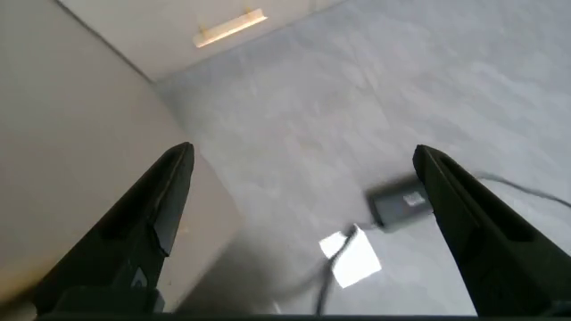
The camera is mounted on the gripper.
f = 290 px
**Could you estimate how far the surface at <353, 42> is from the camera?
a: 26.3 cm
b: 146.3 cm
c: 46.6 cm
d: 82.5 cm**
d

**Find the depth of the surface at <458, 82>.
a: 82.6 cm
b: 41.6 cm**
a

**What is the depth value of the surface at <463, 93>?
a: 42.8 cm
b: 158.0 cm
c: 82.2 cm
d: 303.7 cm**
c

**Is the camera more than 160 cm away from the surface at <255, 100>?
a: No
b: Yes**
a

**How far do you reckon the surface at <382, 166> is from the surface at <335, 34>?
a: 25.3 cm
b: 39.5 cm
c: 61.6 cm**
b

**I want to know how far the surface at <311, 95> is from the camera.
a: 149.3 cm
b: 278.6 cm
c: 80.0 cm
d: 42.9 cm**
c

